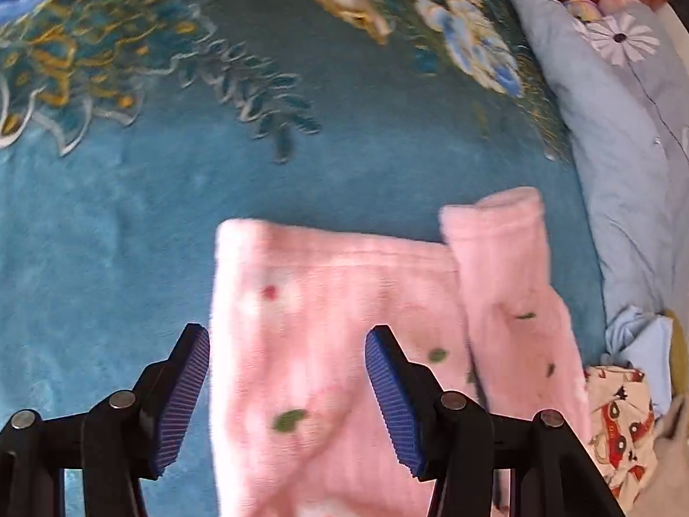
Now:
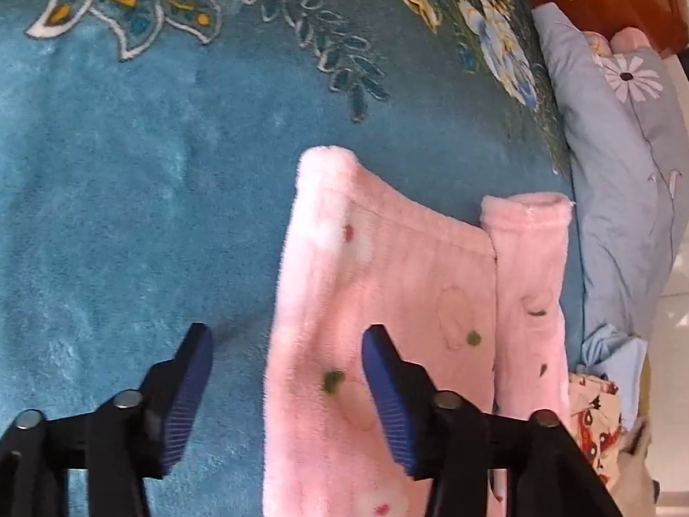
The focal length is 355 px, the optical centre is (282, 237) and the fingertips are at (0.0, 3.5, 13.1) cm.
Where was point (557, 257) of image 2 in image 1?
[533, 257]
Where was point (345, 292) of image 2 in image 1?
[280, 341]
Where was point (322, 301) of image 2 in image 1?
[254, 357]
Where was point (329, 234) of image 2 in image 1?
[251, 302]
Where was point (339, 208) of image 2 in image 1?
[256, 277]
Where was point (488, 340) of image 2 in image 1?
[459, 353]
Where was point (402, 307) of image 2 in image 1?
[352, 337]
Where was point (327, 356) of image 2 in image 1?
[267, 401]
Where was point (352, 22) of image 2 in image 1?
[280, 60]
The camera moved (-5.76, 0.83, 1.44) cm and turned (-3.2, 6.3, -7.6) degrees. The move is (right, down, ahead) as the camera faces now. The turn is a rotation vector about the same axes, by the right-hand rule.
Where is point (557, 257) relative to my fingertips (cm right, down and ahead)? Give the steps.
Same point in image 1: (533, 257)
Lens distortion: too large to triangulate
Depth ≈ 20.6 cm
Right of the camera ≈ 20.5 cm
Down from the camera ≈ 1.5 cm
Offset = (right, down, depth) − fingertips = (20.5, 1.5, 20.6) − (0.0, 3.5, 13.1) = (20.5, -2.0, 7.5) cm
Would the fingertips close on that exact spot? no
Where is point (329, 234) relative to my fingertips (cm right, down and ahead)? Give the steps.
Same point in image 1: (251, 302)
Lens distortion: small
Without the rotation = (251, 302) rotated by (3.2, -6.3, 7.6) degrees = (205, 275)
Shift in x = 205 − 329 = -124 px
Pixels from centre = 205 − 282 = -77 px
Depth = (focal length × move right − pixels from centre × move ahead) / shift = (355 × (-5.76) − (-77) × 1.44) / (-124) = (-2044.8 − (-110.88)) / (-124) = -1933.92 / (-124) = 15.6 cm
Right of the camera = (x − centre x) × depth / focal length = (329 − 282) × 15.6 / 355 = 2.1 cm
Down from the camera = (y − centre y) × depth / focal length = (234 − 237) × 15.6 / 355 = -0.1 cm
Offset = (right, down, depth) − fingertips = (2.1, -0.1, 15.6) − (0.0, 3.5, 13.1) = (2.1, -3.6, 2.5) cm
Would the fingertips close on that exact spot? no
